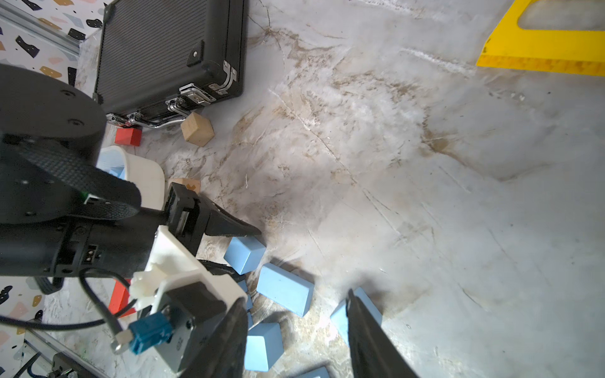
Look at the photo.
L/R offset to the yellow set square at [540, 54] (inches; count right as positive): +7
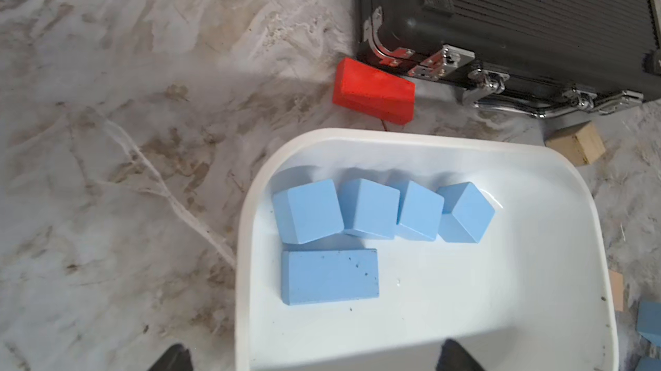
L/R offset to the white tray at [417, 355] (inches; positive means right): +3
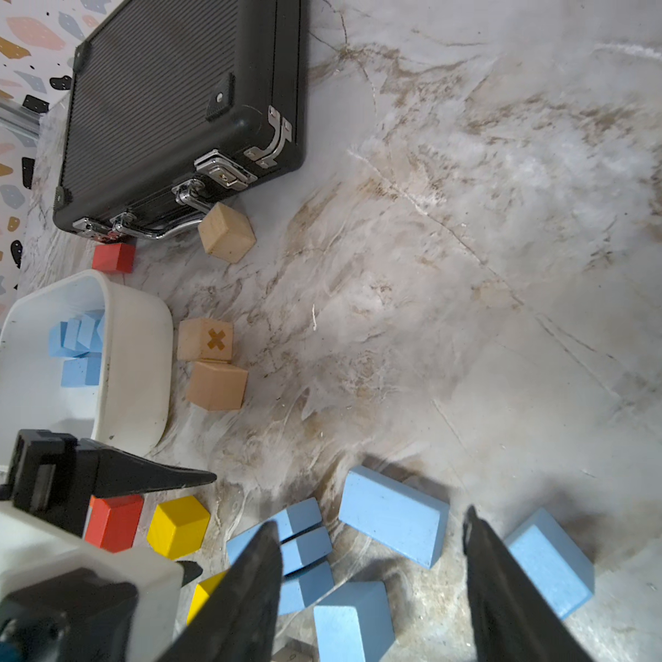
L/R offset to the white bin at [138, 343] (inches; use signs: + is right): -8
